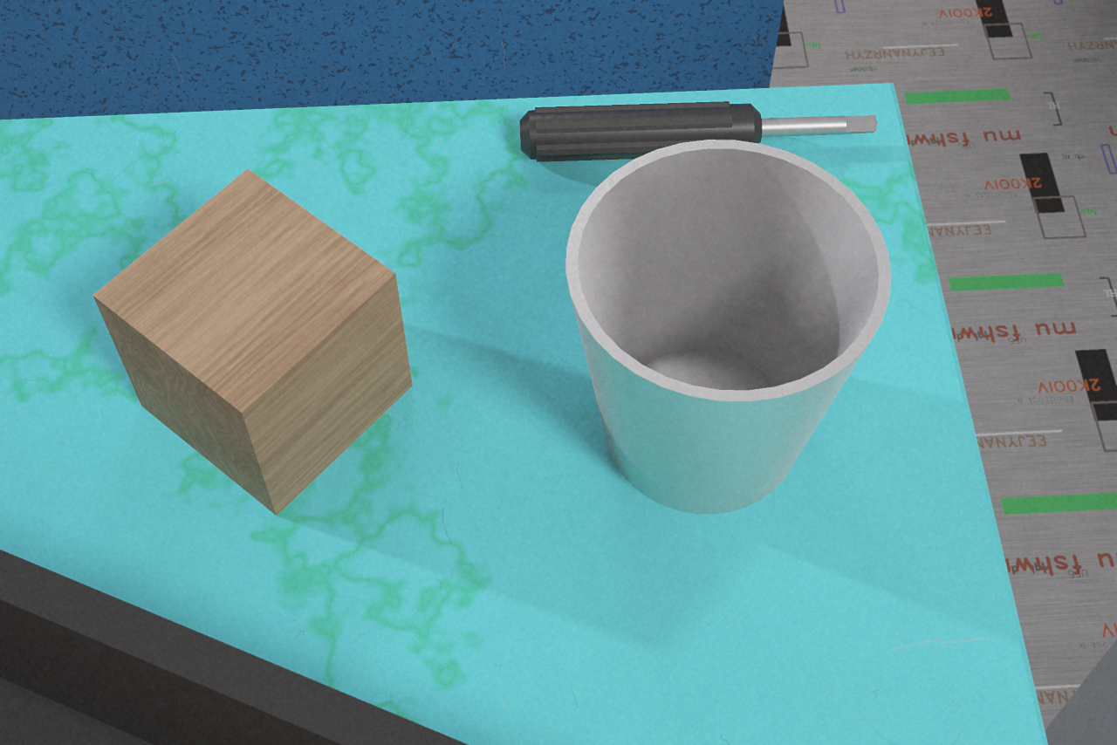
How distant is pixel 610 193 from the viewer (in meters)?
0.389

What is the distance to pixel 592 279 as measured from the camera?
39.6cm

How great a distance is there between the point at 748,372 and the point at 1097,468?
1.128 meters

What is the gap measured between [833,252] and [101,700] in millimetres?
215

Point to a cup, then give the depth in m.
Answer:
(721, 314), 0.441 m

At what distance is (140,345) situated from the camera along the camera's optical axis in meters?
0.402

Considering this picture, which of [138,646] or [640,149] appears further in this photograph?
[640,149]

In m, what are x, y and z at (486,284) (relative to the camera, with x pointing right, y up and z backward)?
(-0.022, 0.027, -0.471)

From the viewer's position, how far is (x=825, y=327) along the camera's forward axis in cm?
41.2

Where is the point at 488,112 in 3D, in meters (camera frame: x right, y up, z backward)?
(-0.023, 0.086, -0.509)

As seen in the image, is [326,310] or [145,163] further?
[145,163]

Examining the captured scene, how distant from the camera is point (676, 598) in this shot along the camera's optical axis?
41.5cm

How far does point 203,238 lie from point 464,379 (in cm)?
8.8

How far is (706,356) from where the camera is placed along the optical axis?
45.2 centimetres

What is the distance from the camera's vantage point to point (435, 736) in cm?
31.7

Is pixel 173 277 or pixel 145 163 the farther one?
pixel 145 163

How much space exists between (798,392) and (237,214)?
0.161 metres

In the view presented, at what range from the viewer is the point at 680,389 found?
356mm

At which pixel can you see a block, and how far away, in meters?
[260, 338], 0.393 meters
